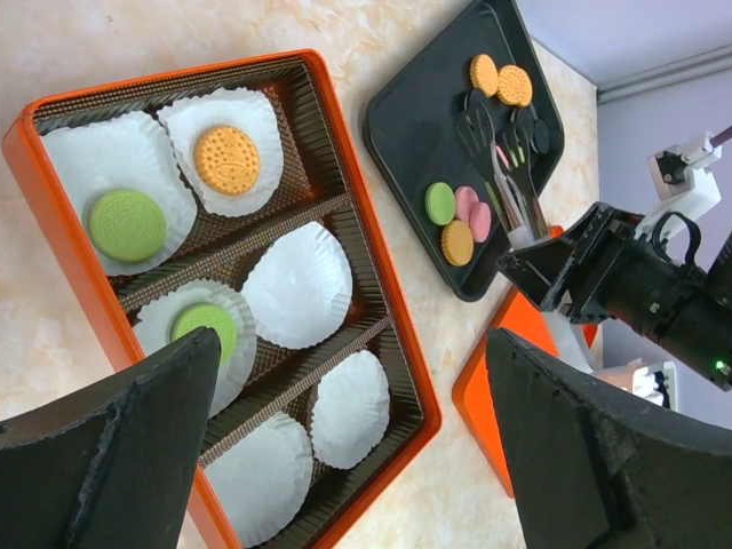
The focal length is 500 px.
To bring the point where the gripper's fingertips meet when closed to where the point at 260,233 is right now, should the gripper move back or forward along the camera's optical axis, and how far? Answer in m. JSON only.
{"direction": "forward", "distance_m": 0.171}

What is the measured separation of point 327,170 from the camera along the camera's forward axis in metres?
0.38

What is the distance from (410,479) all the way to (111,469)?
0.44 meters

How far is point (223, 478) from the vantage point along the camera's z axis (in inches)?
12.95

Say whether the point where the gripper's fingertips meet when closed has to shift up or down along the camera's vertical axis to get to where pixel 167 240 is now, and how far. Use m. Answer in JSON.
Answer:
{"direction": "up", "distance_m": 0.041}

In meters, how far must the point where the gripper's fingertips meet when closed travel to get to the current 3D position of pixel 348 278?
0.26

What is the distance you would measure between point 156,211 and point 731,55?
0.88 meters

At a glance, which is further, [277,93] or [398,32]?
[398,32]

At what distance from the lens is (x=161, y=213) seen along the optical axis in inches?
12.03

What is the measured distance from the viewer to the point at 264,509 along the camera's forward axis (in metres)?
0.35

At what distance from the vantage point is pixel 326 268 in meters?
0.40

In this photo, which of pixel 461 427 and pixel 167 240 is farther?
pixel 461 427

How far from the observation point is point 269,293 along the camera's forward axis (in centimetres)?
36.4

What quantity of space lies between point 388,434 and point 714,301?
26.3 centimetres

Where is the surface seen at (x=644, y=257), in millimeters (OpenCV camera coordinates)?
(214, -13, 385)

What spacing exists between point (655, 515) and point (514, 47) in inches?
26.48

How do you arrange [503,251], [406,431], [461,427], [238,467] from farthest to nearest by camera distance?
[503,251], [461,427], [406,431], [238,467]

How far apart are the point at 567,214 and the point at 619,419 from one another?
0.73 m

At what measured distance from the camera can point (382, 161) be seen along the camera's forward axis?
1.469 ft

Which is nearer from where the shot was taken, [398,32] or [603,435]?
[603,435]

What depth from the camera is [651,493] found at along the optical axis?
0.223 ft

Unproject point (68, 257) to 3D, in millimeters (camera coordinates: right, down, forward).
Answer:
(-157, -9, 254)

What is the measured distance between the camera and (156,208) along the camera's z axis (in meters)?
0.30

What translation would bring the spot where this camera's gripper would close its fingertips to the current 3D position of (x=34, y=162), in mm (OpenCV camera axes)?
(-152, -72, 77)

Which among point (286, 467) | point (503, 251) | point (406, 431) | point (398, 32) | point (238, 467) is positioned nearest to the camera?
point (238, 467)

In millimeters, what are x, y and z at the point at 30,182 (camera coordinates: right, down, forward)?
(-171, -47, 243)

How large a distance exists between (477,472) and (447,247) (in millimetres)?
259
